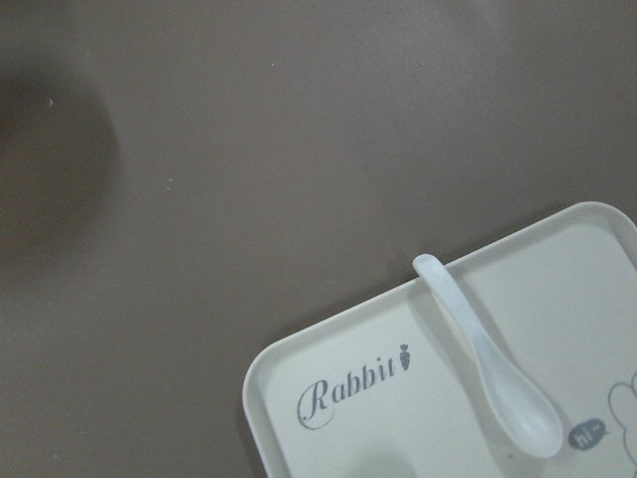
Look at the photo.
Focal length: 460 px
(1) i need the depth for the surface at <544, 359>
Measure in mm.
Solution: I'd say 322 millimeters.
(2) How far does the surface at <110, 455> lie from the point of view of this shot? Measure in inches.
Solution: Maybe 11.9 inches.
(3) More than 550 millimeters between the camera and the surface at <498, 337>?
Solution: no
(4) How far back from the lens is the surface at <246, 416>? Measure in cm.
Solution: About 31.0 centimeters.
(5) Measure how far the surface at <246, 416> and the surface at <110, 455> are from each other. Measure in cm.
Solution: It's about 9.1 centimeters.
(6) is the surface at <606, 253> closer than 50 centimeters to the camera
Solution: yes
